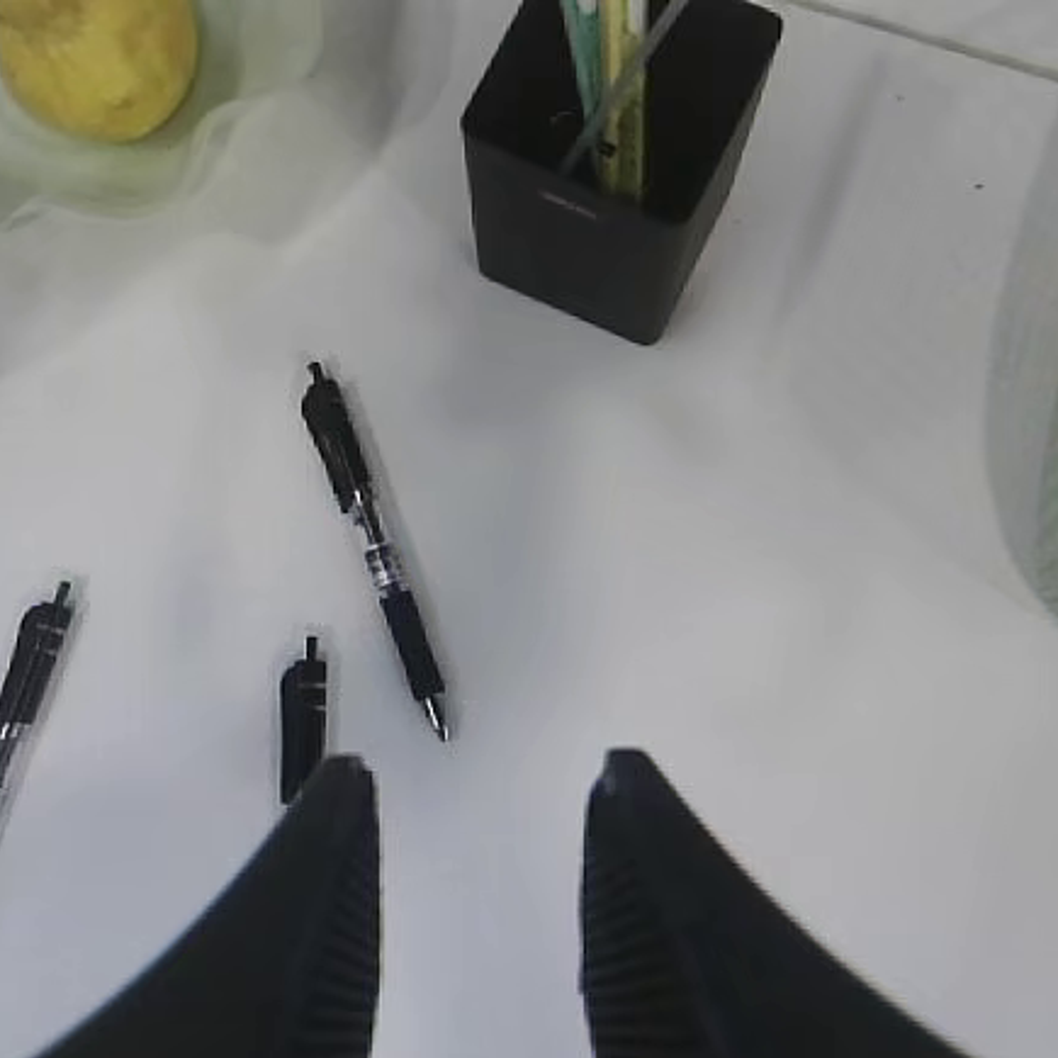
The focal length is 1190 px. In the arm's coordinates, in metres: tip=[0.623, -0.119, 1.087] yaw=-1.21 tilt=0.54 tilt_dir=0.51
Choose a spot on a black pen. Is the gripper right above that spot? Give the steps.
Black pen: pixel (324, 412)
Spot straight below the gripper: (533, 702)
Offset right in the picture ≈ -0.076 m
Offset up in the picture ≈ 0.105 m
Picture right, in the arm's axes = (cos(yaw), sin(yaw)) = (cos(-1.21), sin(-1.21)) = (0.353, -0.936)
Picture up, in the arm's axes = (-sin(yaw), cos(yaw)) = (0.936, 0.353)
Move = offset right × picture right + offset up × picture up = -0.076 × (0.353, -0.936) + 0.105 × (0.936, 0.353) = (0.071, 0.108) m
New position = tip + move = (0.623, -0.119) + (0.071, 0.108) = (0.694, -0.011) m
Length of the move = √(0.071² + 0.108²) = 0.129 m
Lined up (within 0.02 m)? 0.129 ≥ 0.02, so no
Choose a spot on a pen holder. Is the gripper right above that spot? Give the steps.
Pen holder: pixel (567, 244)
Spot straight below the gripper: (533, 702)
Offset right in the picture ≈ 0.014 m
Offset up in the picture ≈ 0.148 m
Picture right, in the arm's axes = (cos(yaw), sin(yaw)) = (cos(-1.21), sin(-1.21)) = (0.353, -0.936)
Picture up, in the arm's axes = (-sin(yaw), cos(yaw)) = (0.936, 0.353)
Move = offset right × picture right + offset up × picture up = 0.014 × (0.353, -0.936) + 0.148 × (0.936, 0.353) = (0.143, 0.039) m
New position = tip + move = (0.623, -0.119) + (0.143, 0.039) = (0.766, -0.080) m
Length of the move = √(0.143² + 0.039²) = 0.148 m
Lined up (within 0.02 m)? 0.148 ≥ 0.02, so no
